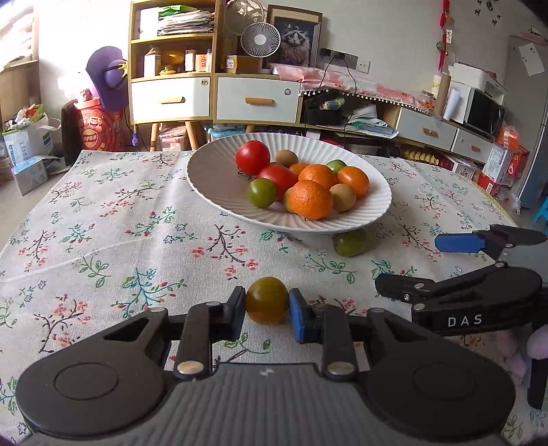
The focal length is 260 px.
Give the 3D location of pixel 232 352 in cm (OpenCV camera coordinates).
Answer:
(-2.0, 7.1, 14.2)

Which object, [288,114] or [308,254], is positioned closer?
[308,254]

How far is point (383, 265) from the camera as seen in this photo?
210mm

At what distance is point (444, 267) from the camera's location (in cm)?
21.2

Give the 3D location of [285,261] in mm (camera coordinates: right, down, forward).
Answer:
(15, 22, 205)

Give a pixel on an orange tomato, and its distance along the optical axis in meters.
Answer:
[353, 180], 0.235 meters

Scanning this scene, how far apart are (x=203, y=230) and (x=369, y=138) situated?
1.222 meters

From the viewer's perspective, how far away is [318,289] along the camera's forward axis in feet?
0.613

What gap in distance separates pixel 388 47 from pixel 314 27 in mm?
481

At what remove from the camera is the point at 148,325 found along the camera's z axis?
0.080 meters

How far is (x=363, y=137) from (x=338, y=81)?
0.315m

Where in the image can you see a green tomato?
[262,193]

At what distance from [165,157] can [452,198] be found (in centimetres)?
46.5

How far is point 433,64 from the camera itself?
109.7cm

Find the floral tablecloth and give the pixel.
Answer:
(103,223)

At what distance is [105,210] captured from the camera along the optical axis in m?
0.231

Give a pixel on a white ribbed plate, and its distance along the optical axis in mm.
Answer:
(212, 178), 245 mm

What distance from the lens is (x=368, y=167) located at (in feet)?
0.913

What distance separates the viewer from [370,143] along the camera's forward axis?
1.201 m

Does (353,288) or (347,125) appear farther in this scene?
(347,125)

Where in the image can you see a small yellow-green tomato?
[266,301]

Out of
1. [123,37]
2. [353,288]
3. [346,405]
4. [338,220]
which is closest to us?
[346,405]
